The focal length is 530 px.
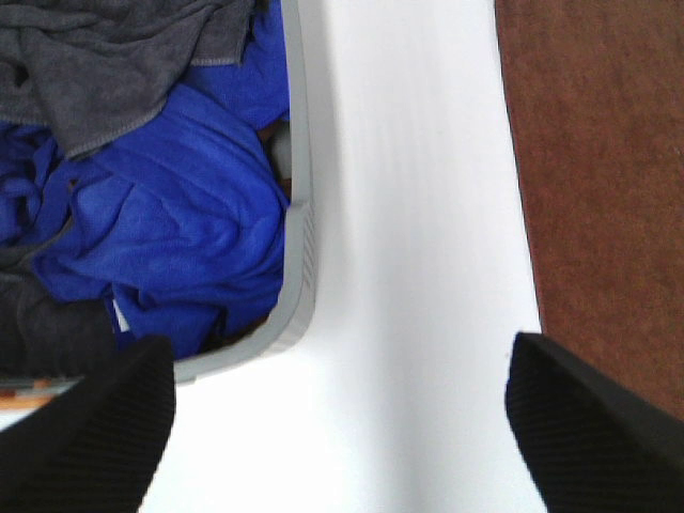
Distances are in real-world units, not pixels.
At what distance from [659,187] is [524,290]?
0.148 metres

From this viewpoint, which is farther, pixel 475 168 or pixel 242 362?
pixel 475 168

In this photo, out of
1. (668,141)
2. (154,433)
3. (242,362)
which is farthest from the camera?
(668,141)

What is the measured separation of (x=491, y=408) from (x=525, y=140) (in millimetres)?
232

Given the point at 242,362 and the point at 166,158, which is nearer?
the point at 242,362

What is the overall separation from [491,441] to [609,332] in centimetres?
12.9

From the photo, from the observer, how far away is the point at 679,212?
0.447 metres

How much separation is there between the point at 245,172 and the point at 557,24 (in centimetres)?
32.9

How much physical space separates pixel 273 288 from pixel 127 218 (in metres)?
0.119

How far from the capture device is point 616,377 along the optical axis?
1.362 ft

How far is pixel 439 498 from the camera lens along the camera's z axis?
0.400 metres

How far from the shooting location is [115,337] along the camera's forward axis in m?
0.381

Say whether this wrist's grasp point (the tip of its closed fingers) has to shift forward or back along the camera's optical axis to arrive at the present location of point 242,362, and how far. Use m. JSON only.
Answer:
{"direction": "forward", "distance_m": 0.127}

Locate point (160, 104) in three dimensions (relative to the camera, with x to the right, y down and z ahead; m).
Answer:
(-0.140, -0.101, 0.414)

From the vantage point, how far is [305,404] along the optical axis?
42.3 cm

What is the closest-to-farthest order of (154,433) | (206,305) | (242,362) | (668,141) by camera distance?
(154,433) < (242,362) < (206,305) < (668,141)

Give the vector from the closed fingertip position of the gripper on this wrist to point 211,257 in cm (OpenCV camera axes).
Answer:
(-9.3, -1.5, 25.9)

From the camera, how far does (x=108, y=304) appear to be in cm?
38.3

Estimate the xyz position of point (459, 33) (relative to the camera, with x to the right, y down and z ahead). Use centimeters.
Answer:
(11.3, -18.9, 50.2)

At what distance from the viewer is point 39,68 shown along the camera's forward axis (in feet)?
1.363

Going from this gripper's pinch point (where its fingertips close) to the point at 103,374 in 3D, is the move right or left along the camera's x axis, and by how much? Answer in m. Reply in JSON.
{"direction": "left", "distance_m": 0.043}

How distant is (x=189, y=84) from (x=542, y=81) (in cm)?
31.2

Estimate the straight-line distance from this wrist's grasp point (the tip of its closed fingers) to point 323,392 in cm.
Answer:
31.9

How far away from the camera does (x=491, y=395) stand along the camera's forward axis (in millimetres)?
417

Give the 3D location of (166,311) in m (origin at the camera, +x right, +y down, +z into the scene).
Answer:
(-0.122, 0.055, 0.372)

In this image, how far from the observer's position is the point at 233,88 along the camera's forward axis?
43.3 cm

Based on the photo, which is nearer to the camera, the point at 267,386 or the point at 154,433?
the point at 154,433
